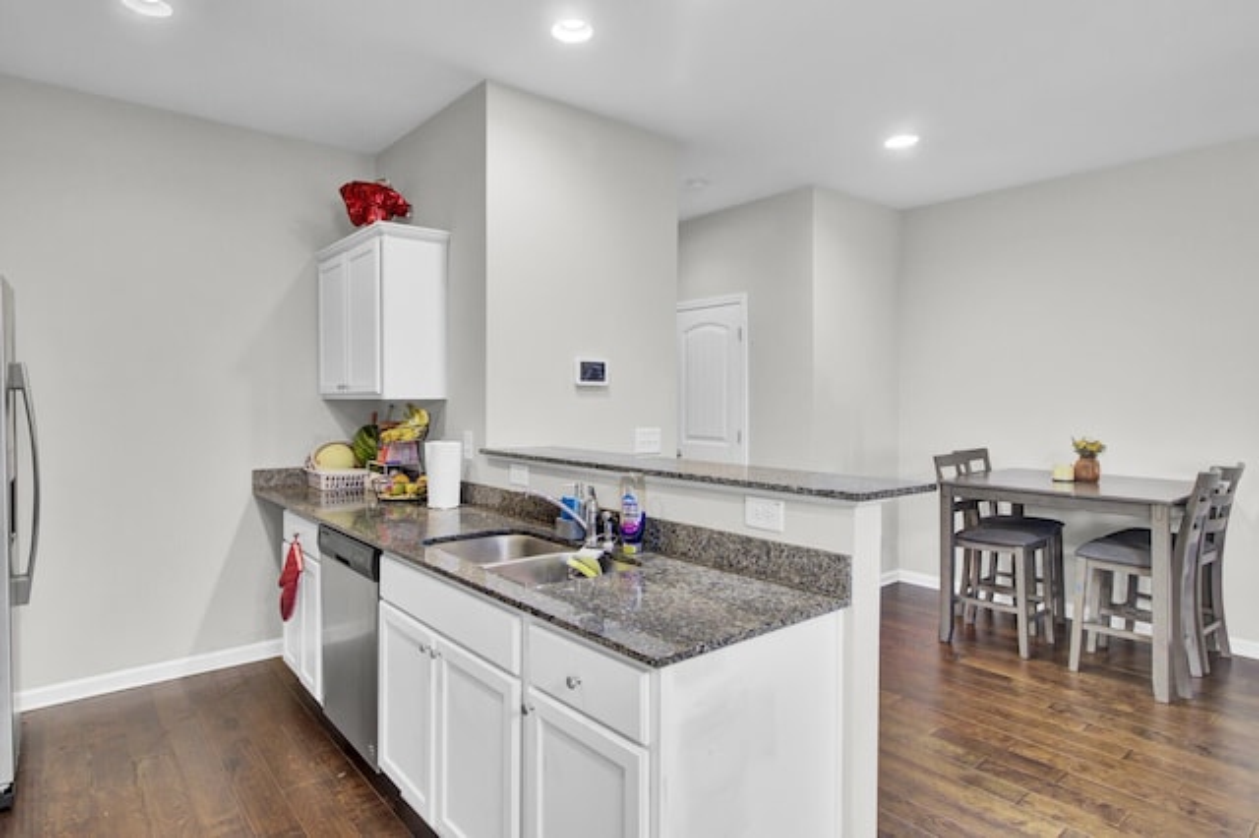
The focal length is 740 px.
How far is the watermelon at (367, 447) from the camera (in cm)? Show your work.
Edge pixels: (367, 423), (364, 466)
Real size ≈ 22.0 cm
Size in pixels = sqrt((367 - 364)^2 + (466 - 423)^2) = 43 px
Depth = focal length * real size / size in pixels = 740 * 22.0 / 43 = 378.6 cm
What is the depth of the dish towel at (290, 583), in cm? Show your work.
Edge pixels: (297, 534), (282, 622)
Real size ≈ 36.3 cm
Size in pixels = sqrt((297 - 282)^2 + (622 - 534)^2) = 89 px
Depth = focal length * real size / size in pixels = 740 * 36.3 / 89 = 301.8 cm
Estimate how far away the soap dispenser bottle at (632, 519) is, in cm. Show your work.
Edge pixels: (632, 474), (632, 555)
Real size ≈ 25.4 cm
Size in pixels = 555 - 474 = 81 px
Depth = focal length * real size / size in pixels = 740 * 25.4 / 81 = 232.0 cm
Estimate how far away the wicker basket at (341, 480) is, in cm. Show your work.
Edge pixels: (307, 480), (369, 479)
Real size ≈ 29.5 cm
Size in pixels = sqrt((369 - 307)^2 + (480 - 479)^2) = 62 px
Depth = focal length * real size / size in pixels = 740 * 29.5 / 62 = 352.1 cm
